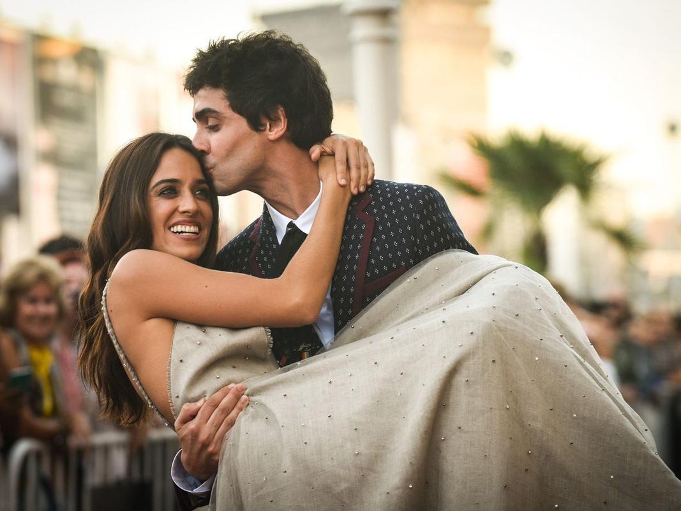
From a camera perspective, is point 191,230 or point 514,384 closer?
point 514,384

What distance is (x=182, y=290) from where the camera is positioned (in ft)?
9.36

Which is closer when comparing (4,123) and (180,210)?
(180,210)

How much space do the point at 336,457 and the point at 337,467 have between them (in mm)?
27

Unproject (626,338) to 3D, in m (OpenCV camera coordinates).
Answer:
(3.10, 0.90, 9.95)

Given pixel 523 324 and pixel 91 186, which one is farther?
pixel 91 186

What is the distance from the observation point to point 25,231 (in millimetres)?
20361

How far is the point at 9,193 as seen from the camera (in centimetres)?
1974

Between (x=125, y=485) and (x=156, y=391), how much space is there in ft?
10.5

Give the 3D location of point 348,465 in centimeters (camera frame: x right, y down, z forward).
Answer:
(2, 58, 255)

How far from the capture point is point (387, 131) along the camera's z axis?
5.51m

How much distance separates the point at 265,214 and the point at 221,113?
0.41 metres

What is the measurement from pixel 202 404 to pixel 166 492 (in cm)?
378

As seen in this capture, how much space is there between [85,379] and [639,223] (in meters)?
12.9

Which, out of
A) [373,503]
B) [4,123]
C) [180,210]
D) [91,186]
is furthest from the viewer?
[91,186]

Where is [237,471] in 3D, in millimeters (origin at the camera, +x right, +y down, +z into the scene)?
(-296, 622, 2657)

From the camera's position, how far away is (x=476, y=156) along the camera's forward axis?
544 inches

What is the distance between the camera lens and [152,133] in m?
3.20

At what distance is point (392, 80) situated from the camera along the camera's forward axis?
18.6 ft

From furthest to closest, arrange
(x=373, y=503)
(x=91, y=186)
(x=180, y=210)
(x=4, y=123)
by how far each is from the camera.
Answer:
(x=91, y=186) > (x=4, y=123) > (x=180, y=210) > (x=373, y=503)

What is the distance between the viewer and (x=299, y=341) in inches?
124

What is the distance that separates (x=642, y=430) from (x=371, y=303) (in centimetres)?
90

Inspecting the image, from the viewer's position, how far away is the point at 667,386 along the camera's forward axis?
918cm
